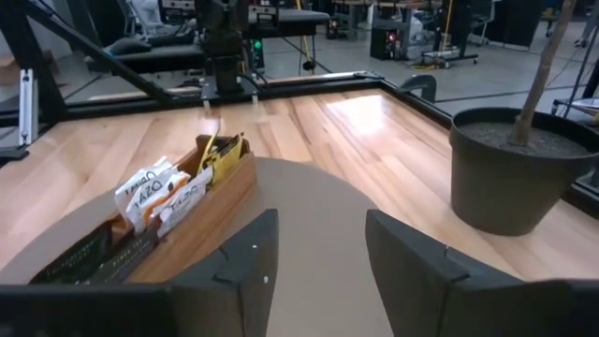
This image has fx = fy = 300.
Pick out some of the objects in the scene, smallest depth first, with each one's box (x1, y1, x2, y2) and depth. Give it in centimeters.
1. wooden box: [32, 136, 256, 283]; 21.0 cm
2. white tea packet: [153, 167, 213, 238]; 23.8 cm
3. white tea packet: [114, 156, 173, 217]; 24.1 cm
4. white tea packet: [125, 168, 190, 234]; 25.3 cm
5. round gray placemat: [0, 158, 392, 337]; 25.4 cm
6. black plant pot: [449, 108, 599, 236]; 27.2 cm
7. office chair: [414, 0, 436, 41]; 479.3 cm
8. black computer tower: [370, 27, 397, 60]; 483.1 cm

